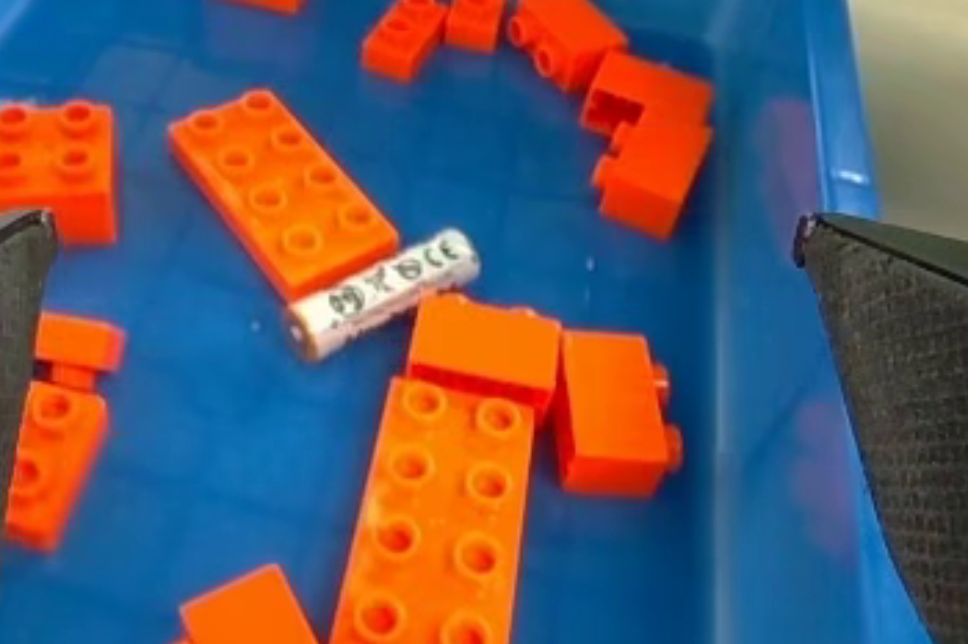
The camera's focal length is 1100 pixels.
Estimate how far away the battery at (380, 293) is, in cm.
24.7
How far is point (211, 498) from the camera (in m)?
0.213
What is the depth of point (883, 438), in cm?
8.5
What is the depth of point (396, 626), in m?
0.185
